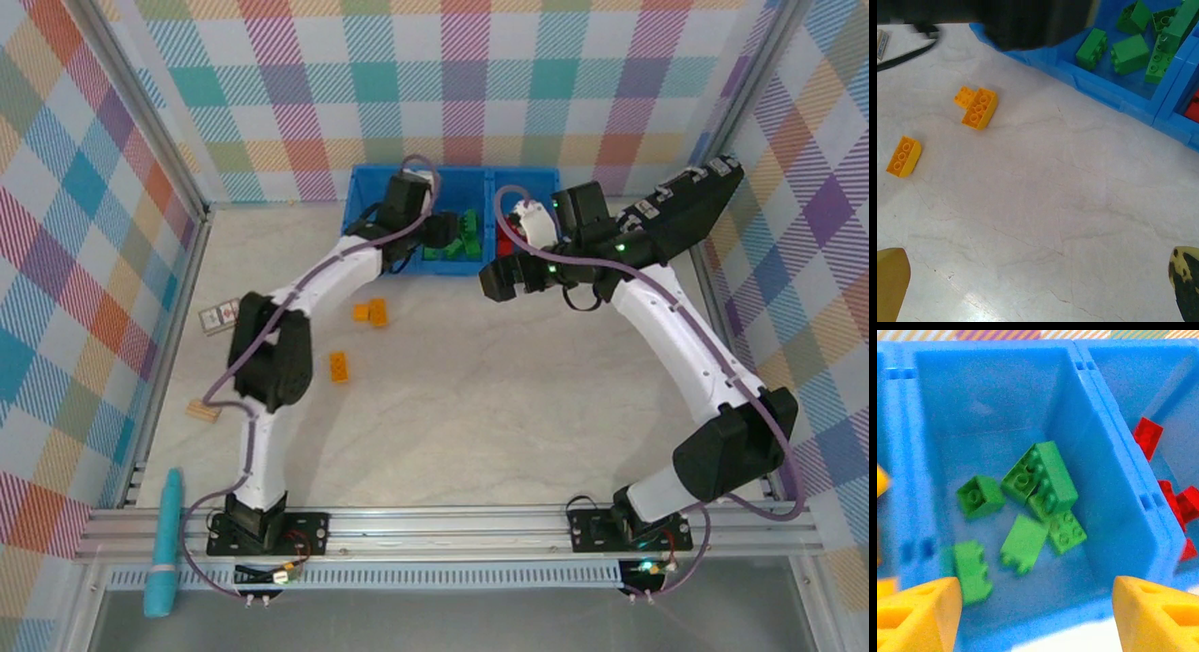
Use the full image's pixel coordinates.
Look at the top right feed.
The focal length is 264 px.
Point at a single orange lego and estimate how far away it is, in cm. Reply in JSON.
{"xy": [904, 155], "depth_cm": 42.2}
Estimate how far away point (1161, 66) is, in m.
0.339
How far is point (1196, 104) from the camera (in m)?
0.304
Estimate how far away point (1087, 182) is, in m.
0.347
